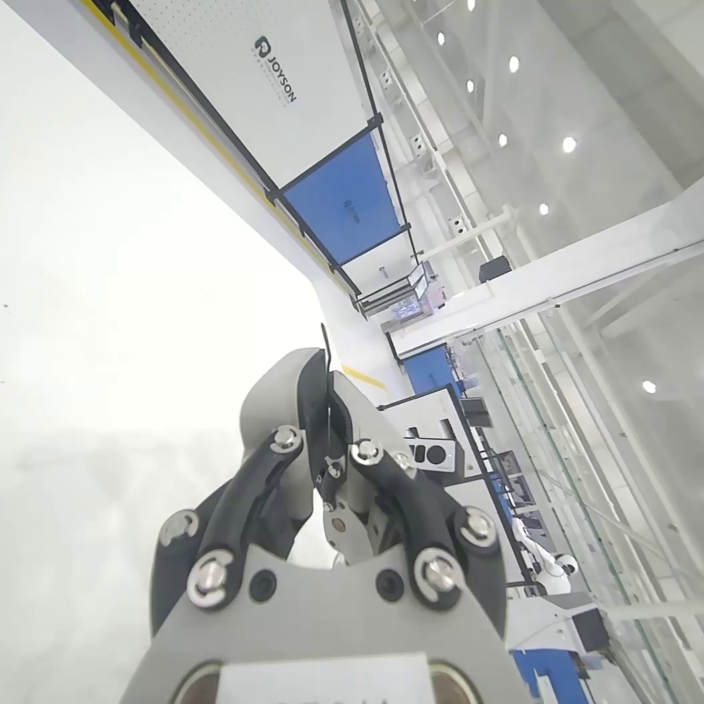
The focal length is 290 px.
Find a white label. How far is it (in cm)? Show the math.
Position in the image: (386, 678)
Endpoints: (220, 678), (429, 678)
Span in the image = 429 - 220 = 209 px
Actual span ≈ 3.5 cm
Distance = focal length × actual span / span in the image = 290 × 3.5 / 209 = 4.9 cm
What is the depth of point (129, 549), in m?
0.19
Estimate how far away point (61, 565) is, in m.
0.16
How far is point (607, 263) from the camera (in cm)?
252.8
